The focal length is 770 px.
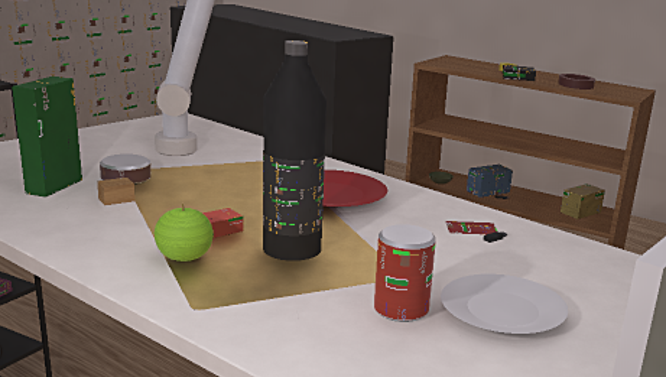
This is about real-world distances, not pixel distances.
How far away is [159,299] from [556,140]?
162.6 centimetres

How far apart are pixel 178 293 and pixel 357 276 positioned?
24.6 centimetres

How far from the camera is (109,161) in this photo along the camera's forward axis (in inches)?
56.84

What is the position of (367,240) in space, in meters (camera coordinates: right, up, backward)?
(0.056, -0.084, -1.237)

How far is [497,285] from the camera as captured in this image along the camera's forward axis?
1.07m

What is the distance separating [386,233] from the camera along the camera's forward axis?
3.217 ft

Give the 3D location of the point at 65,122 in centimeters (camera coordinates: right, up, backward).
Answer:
(-44.5, 10.9, -138.2)

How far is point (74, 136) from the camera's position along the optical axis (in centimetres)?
140.9

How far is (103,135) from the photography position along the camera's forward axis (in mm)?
1722

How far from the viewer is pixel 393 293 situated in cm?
97.2

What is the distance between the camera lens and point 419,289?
0.97 metres

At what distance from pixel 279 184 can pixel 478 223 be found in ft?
1.30

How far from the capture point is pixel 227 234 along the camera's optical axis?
123.6 centimetres

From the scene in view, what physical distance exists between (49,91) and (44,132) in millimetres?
66

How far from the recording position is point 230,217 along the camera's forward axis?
1234 millimetres

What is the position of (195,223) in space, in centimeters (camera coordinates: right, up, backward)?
(-18.9, -5.0, -111.0)
